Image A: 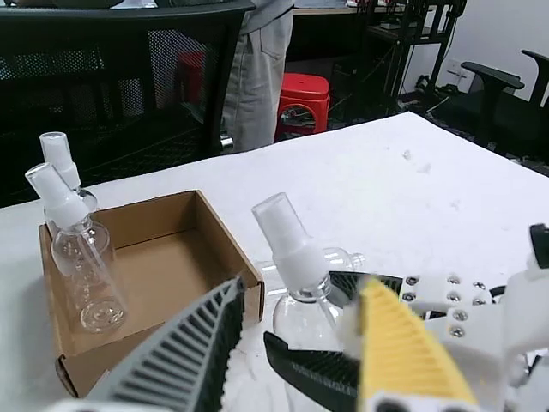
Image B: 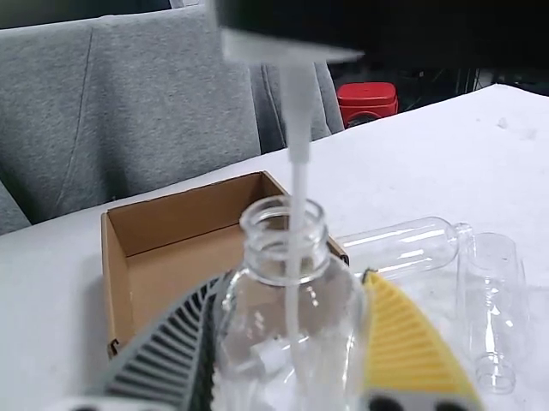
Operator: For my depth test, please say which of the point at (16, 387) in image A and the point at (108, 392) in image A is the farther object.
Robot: the point at (16, 387) in image A
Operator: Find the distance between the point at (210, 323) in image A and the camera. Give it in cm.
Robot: 10.6cm
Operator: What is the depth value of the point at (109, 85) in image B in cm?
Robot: 43.1cm
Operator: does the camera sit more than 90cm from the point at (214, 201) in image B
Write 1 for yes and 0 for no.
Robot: 0
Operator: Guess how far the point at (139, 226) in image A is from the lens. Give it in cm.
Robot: 40.5cm
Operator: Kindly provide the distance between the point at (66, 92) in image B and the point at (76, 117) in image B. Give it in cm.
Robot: 3.0cm
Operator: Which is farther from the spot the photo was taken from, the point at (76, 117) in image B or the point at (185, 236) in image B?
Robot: the point at (76, 117) in image B
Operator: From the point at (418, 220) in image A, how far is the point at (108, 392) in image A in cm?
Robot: 46.0cm
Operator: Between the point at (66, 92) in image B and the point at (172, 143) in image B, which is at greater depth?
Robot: the point at (172, 143) in image B
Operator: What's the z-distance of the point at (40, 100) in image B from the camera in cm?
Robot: 41.3cm
